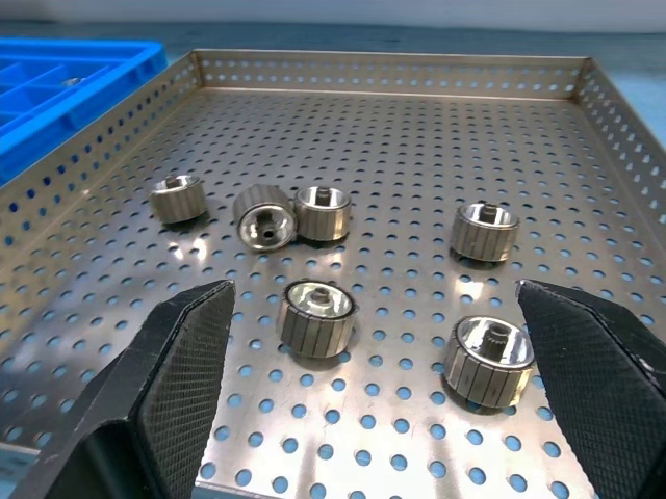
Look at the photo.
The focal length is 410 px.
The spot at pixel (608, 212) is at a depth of 26.8 centimeters.
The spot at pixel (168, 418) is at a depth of 6.3 centimeters.
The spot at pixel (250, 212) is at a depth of 23.6 centimeters.
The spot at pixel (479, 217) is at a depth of 24.3 centimeters.
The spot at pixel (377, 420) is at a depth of 17.0 centimeters.
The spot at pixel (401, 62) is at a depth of 41.2 centimeters.
